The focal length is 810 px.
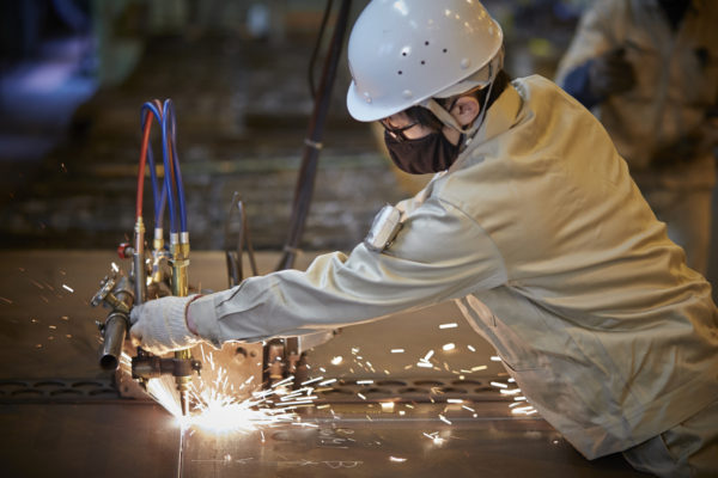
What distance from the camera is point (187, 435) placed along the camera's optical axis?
249 centimetres

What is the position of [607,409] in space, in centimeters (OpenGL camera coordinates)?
(69, -47, -226)

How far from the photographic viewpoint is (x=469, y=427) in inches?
103

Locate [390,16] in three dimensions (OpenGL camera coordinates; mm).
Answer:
(88, 619, -2254)

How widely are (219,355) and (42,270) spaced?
1834 millimetres

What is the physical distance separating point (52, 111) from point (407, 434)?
10420 mm

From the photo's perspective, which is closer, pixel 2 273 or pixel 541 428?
pixel 541 428

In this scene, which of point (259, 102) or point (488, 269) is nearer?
point (488, 269)

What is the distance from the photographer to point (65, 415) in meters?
2.58

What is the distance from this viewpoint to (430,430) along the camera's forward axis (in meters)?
2.58

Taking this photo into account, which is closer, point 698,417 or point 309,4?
point 698,417

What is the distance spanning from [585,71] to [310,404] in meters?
2.37

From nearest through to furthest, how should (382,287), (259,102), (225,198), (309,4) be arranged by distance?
(382,287) → (225,198) → (259,102) → (309,4)

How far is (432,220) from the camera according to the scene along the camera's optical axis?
2102mm

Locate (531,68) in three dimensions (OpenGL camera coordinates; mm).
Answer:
(2693, 2656, -12656)

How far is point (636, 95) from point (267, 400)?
2.63 metres

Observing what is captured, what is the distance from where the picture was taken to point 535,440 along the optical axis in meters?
2.54

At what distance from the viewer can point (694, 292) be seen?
90.7 inches

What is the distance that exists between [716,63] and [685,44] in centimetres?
18

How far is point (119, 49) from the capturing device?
44.8 ft

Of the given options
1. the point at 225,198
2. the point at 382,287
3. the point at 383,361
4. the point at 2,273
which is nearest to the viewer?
the point at 382,287

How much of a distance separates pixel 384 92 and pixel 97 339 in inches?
64.2

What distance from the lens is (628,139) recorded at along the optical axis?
169 inches
